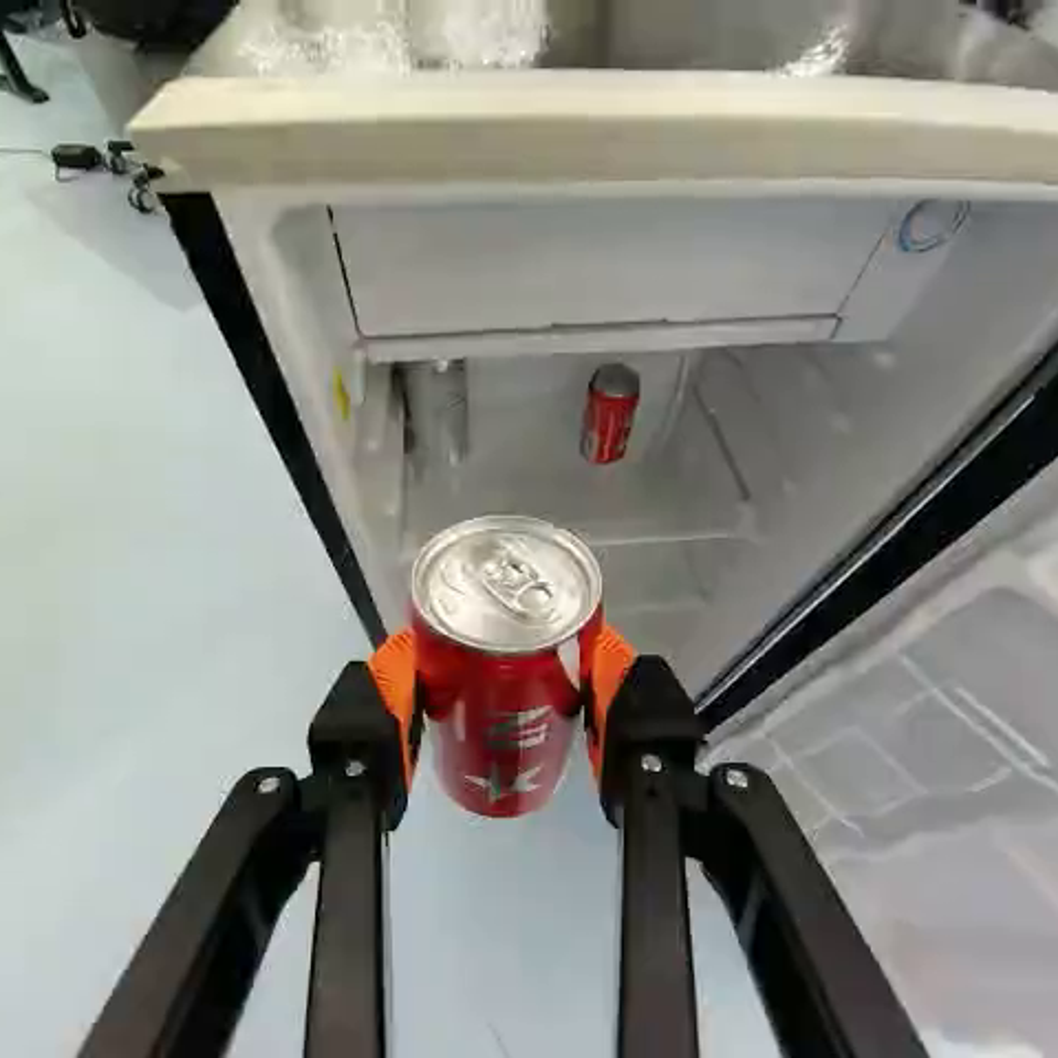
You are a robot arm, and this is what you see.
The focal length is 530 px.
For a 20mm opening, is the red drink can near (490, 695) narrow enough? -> no
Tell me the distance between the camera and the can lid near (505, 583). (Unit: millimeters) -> 165mm
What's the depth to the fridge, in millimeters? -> 427mm
